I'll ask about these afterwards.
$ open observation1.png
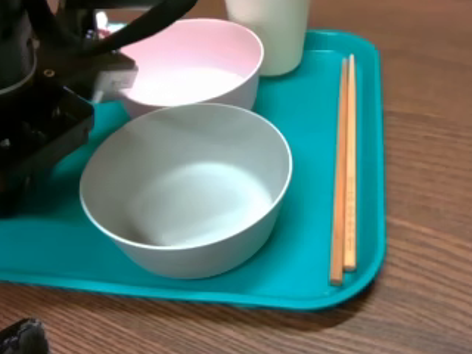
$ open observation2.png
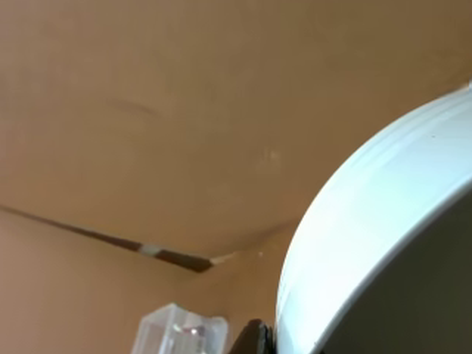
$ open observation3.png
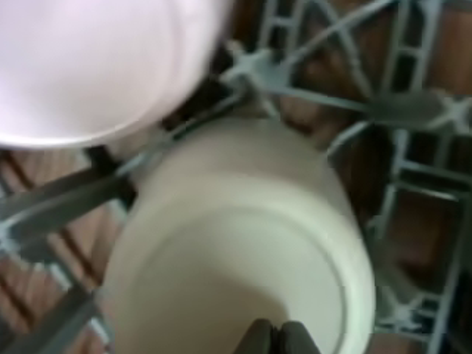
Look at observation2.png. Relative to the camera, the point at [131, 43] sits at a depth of 17.4 inches.
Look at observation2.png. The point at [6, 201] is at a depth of 41.3 inches.
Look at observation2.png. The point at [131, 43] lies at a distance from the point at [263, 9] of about 5.4 inches.
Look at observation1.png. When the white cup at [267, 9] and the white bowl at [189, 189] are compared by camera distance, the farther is the white cup.
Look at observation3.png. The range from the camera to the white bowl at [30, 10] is 4.3 inches.
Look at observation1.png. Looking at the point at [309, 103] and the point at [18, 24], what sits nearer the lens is the point at [18, 24].
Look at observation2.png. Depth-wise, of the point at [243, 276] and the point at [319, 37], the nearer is the point at [319, 37].
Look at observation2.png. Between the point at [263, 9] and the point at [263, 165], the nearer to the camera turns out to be the point at [263, 9].
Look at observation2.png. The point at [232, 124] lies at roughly 20.9 inches from the camera.
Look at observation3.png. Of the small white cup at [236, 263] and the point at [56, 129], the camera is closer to the small white cup at [236, 263].
